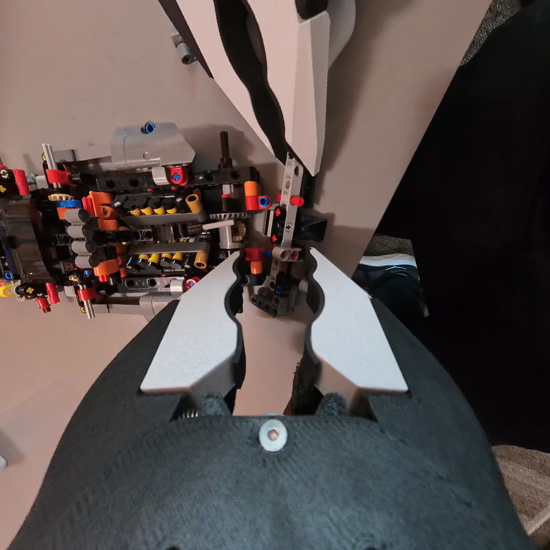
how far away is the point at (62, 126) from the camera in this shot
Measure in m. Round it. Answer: 0.17
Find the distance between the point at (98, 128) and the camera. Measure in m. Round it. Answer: 0.16
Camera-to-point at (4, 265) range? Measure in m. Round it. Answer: 0.16
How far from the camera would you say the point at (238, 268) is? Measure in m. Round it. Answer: 0.12
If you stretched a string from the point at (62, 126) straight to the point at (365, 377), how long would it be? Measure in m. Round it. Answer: 0.25
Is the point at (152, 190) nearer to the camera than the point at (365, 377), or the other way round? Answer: point at (365, 377)
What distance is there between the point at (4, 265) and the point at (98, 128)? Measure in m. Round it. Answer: 0.12
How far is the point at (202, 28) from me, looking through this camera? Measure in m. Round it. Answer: 0.11
